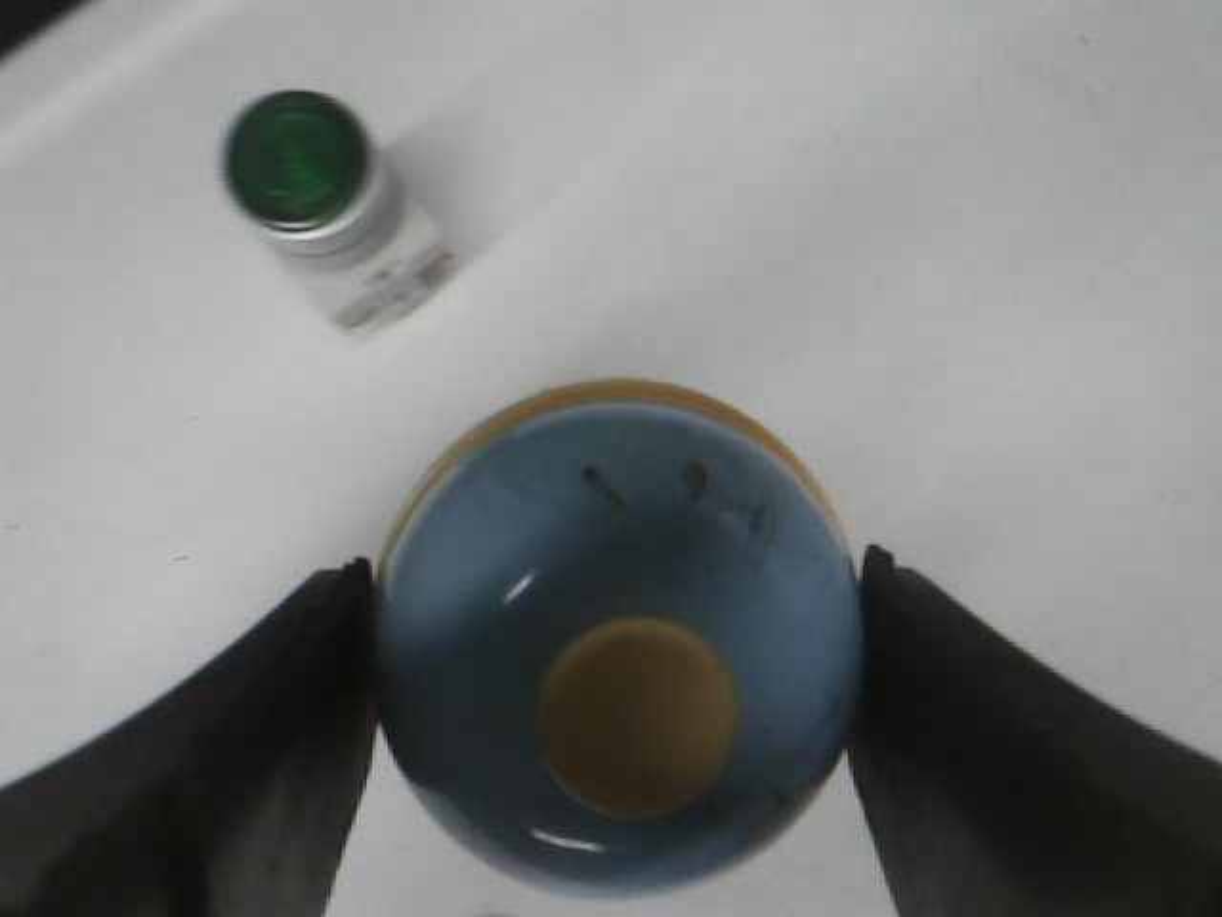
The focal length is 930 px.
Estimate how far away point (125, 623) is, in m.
0.227
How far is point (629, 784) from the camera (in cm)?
9.3
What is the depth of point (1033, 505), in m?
0.253
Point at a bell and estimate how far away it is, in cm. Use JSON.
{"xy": [619, 642], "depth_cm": 9.2}
